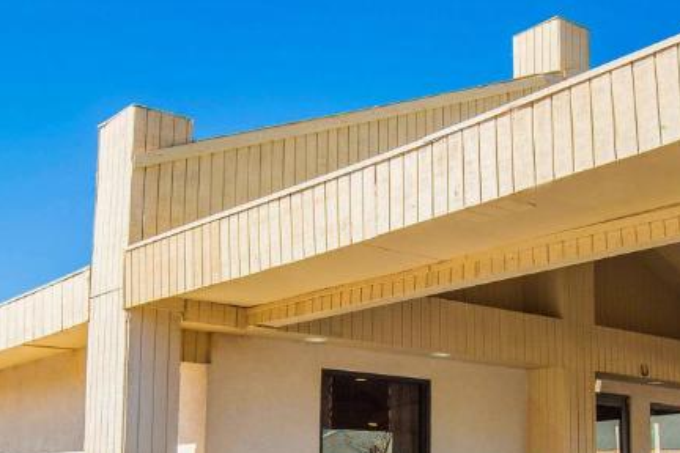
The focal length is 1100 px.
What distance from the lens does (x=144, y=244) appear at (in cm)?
882

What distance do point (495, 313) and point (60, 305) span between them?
415 cm

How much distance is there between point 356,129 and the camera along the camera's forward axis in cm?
1085

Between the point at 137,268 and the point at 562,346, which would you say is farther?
the point at 562,346

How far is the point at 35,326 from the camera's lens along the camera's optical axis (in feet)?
36.1

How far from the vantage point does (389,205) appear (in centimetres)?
658

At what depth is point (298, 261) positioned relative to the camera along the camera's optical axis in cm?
730

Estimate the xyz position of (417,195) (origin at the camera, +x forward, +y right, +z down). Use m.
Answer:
(6.38, 0.46, -0.18)

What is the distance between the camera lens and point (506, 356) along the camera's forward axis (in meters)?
11.2

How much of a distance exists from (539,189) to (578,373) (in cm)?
655

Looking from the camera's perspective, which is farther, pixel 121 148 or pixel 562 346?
pixel 562 346

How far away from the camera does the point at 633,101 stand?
517 centimetres

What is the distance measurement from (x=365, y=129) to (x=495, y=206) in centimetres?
503

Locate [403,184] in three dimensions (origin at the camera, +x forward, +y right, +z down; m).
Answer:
(6.51, 0.38, -0.25)

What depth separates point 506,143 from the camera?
584cm

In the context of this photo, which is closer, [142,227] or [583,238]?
[583,238]

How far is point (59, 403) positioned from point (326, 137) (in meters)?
4.57

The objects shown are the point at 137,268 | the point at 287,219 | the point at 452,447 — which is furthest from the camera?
the point at 452,447

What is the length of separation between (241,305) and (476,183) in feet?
12.4

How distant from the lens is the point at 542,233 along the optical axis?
22.2 ft

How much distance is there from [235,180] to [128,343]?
171 cm

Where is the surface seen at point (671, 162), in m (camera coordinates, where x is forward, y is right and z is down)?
(5.26, 1.63, -0.32)

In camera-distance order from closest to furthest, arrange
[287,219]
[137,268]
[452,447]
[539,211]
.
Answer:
1. [539,211]
2. [287,219]
3. [137,268]
4. [452,447]
